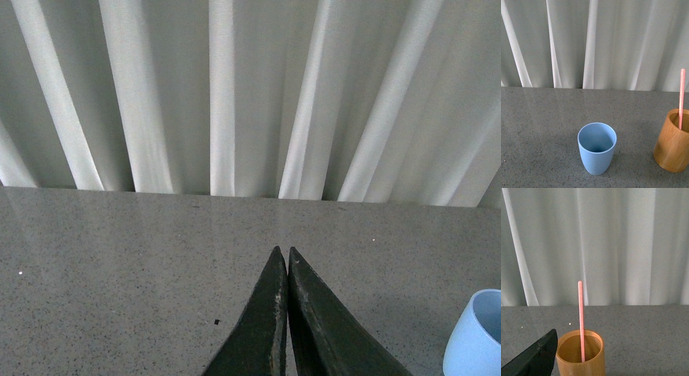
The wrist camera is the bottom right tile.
Under 14 inches from my fingertips to the holder @ (x=581, y=369)? Write 1 for yes and 0 for no.

1

